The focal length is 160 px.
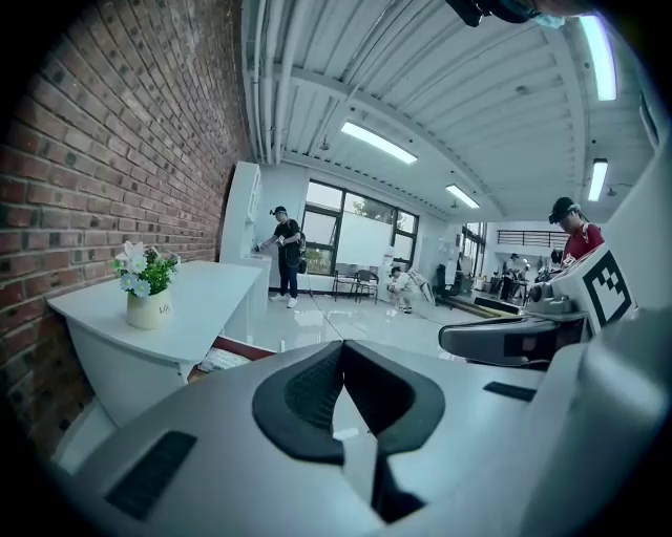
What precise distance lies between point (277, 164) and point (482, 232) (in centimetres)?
620.0

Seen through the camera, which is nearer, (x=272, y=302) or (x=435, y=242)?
(x=272, y=302)

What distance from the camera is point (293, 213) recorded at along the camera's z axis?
3064 mm

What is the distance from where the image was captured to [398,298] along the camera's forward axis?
331.8 cm

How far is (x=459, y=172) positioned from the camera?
2157 millimetres

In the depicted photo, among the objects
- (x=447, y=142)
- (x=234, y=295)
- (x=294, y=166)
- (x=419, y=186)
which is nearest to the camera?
(x=234, y=295)

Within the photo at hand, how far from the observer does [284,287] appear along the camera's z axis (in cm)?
267.4

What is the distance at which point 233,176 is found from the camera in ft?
5.358

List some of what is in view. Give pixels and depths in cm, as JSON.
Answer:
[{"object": "open drawer", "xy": [227, 357], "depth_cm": 45.8}]

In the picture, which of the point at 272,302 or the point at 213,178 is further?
the point at 272,302

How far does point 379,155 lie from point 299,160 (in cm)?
159.1

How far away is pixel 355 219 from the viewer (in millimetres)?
3819

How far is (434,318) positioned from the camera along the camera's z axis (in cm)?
284.7

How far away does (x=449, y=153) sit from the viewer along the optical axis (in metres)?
1.923

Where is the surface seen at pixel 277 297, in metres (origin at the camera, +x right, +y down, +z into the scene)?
(-1.077, 0.561, 2.697)

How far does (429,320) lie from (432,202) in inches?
134.11

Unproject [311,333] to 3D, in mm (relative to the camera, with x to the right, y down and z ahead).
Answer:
(-317, 797, 1782)

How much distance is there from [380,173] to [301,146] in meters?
1.801
